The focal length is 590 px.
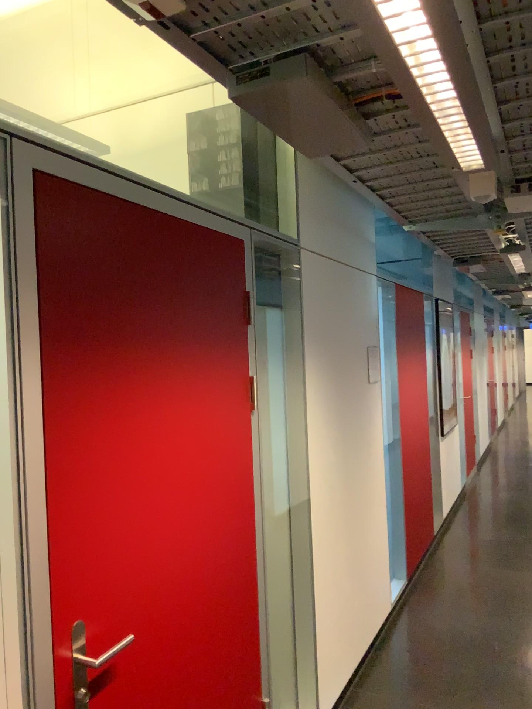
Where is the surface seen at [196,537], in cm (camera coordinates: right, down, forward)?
(-20, 56, 174)

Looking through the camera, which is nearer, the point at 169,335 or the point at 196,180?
the point at 169,335

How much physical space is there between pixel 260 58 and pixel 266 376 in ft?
4.70

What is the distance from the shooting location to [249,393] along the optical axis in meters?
2.15

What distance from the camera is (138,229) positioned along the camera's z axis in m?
1.54

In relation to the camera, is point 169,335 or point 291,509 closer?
point 169,335

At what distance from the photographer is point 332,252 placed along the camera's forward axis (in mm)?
2934

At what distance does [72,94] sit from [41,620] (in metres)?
2.75

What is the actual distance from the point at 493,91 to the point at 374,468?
7.98 ft

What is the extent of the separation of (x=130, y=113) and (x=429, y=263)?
2653mm

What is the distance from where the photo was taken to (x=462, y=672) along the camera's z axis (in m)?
3.02

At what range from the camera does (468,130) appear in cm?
156

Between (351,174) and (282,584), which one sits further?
(282,584)

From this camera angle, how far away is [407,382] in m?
4.29

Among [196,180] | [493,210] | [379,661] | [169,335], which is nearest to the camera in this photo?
[169,335]

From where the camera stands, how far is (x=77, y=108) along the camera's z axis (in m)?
3.09

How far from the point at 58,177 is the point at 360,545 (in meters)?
2.59

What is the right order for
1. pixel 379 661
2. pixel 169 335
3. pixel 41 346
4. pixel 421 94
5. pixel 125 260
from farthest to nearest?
1. pixel 379 661
2. pixel 169 335
3. pixel 125 260
4. pixel 421 94
5. pixel 41 346

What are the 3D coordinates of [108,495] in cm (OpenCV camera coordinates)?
(-37, 35, 139)

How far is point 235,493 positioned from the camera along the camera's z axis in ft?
6.46

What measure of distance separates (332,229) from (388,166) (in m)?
0.94

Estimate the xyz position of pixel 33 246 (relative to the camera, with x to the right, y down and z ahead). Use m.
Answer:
(-0.47, -0.20, 1.19)

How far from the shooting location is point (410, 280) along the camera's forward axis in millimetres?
4336
